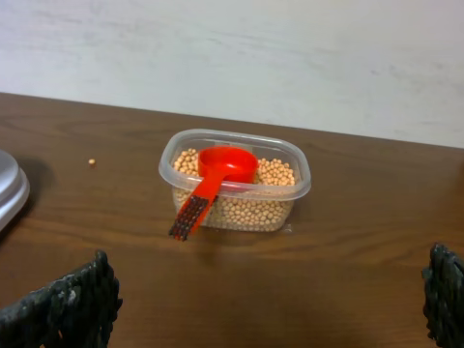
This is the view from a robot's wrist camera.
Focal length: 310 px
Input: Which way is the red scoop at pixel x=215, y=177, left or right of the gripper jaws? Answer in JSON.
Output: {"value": "left"}
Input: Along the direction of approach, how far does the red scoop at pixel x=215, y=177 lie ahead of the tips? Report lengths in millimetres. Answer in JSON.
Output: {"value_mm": 192}
